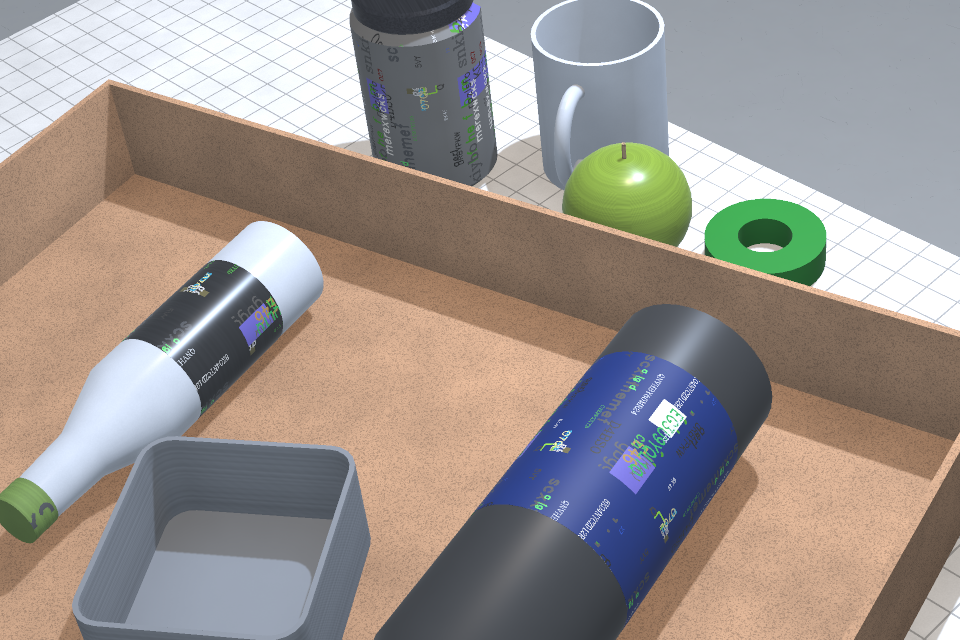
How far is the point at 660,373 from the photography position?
0.839m

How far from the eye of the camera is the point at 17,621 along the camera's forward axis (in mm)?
877

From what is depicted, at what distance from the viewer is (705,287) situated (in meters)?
0.936

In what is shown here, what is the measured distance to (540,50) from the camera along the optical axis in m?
1.054

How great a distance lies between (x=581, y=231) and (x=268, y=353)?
20.0cm

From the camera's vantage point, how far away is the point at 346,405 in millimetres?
973

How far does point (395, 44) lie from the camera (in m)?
1.037

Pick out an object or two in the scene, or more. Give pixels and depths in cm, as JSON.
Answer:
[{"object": "bottle", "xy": [169, 370], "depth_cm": 93.1}]

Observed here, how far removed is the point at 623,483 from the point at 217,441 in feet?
0.714

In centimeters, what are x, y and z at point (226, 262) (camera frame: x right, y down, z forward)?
(-14.4, -3.3, 98.5)

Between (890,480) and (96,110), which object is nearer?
(890,480)

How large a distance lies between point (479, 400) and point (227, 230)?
0.239m

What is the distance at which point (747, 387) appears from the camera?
85.9 centimetres

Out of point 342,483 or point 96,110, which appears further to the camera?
point 96,110

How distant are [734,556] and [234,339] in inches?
11.85

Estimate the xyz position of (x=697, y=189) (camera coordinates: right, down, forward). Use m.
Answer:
(0.138, -0.083, 1.096)

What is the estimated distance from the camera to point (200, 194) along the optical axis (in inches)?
44.87

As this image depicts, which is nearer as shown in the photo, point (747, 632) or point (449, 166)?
point (747, 632)
